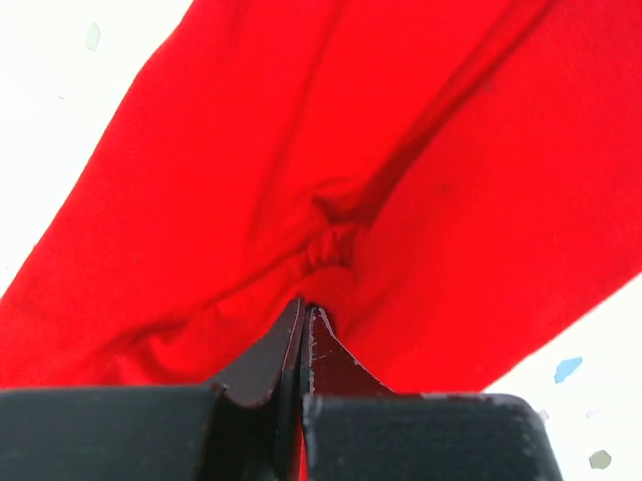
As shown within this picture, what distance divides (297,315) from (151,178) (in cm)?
10.0

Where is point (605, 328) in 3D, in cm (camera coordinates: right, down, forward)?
(12.9, 3.9, 18.0)

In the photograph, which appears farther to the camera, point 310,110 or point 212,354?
point 212,354

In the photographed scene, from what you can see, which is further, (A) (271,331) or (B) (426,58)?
(B) (426,58)

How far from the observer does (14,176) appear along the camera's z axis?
0.19 metres

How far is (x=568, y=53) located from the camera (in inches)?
5.66

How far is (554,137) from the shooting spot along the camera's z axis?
154mm

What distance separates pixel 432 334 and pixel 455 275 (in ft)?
0.10

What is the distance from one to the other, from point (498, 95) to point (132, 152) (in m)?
0.15

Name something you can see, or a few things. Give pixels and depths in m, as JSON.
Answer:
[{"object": "red cloth", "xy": [332, 245], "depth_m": 0.173}]

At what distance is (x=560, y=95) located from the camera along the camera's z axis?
0.488ft

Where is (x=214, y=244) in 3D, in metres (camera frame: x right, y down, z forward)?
(-0.052, 0.000, 0.179)

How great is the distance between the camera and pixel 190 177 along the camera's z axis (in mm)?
172

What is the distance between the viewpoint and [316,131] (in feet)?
0.53

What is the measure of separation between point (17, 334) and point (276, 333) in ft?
0.58

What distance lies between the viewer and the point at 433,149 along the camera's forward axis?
158 mm

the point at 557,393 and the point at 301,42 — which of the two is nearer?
the point at 301,42

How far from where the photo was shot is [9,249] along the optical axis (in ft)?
0.66
